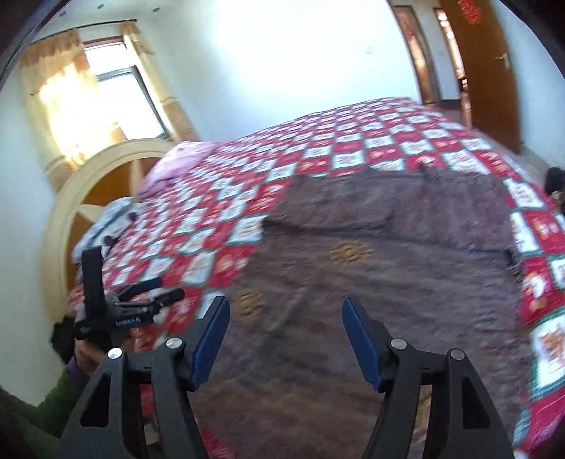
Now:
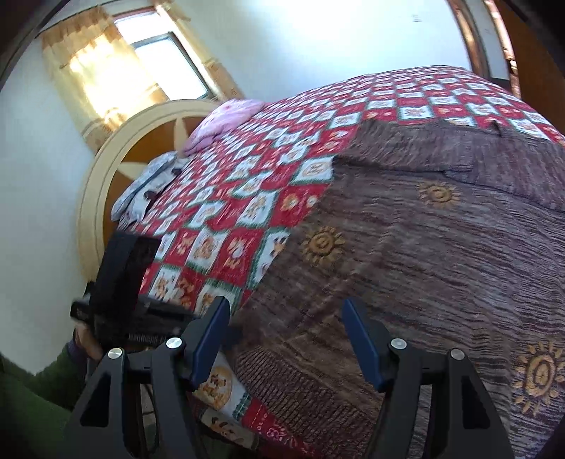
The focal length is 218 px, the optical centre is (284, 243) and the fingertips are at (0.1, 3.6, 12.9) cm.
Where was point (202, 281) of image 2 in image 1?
[156, 333]
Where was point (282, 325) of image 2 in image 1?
[218, 371]
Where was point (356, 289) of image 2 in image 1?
[272, 344]
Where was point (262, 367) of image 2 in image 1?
[206, 402]
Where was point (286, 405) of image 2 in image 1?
[225, 430]
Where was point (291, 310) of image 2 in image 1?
[225, 359]
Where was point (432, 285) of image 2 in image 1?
[335, 337]
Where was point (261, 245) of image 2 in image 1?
[200, 304]
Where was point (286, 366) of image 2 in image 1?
[223, 401]
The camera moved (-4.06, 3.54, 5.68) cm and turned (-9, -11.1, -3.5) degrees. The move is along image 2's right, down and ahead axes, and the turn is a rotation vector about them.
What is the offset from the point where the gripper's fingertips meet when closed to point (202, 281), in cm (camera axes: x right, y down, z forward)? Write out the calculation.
Same point in image 1: (156, 333)
Lens distortion: too large to triangulate
Estimated depth ~ 31.2 cm
Right of the camera ~ -12.7 cm
Down from the camera ~ 5.9 cm
Offset = (right, down, depth) - fingertips = (-12.7, 5.9, 31.2) - (0.1, 3.6, 12.9) = (-12.8, 2.3, 18.3) cm
If I closed now, would that point be between the fingertips? no
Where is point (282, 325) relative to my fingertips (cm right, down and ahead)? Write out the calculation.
Same point in image 1: (218, 371)
Lens distortion: too large to triangulate
Estimated depth ~ 20.3 cm
Right of the camera ~ -0.3 cm
Down from the camera ~ 8.1 cm
Offset = (right, down, depth) - fingertips = (-0.3, 8.1, 20.3) - (0.1, 3.6, 12.9) = (-0.4, 4.5, 7.4) cm
If I closed now, would that point be between the fingertips? no
